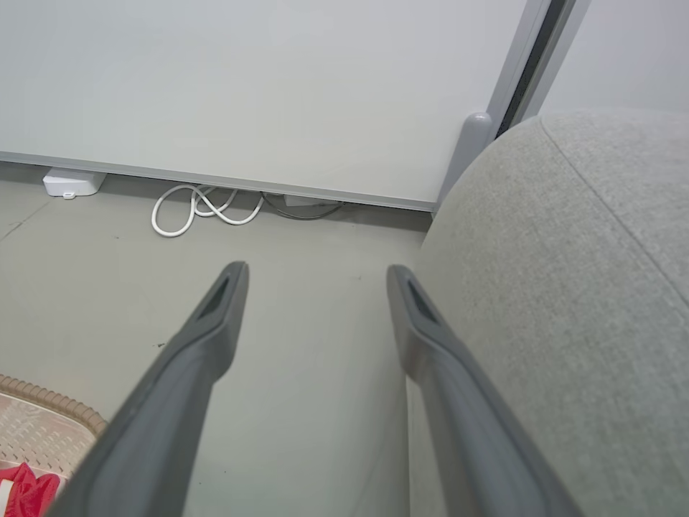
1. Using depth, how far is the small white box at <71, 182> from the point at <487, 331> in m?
roughly 0.764m
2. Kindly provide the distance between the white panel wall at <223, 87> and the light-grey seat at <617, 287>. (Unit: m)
roughly 0.539m
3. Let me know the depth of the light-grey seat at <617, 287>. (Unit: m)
roughly 0.140m
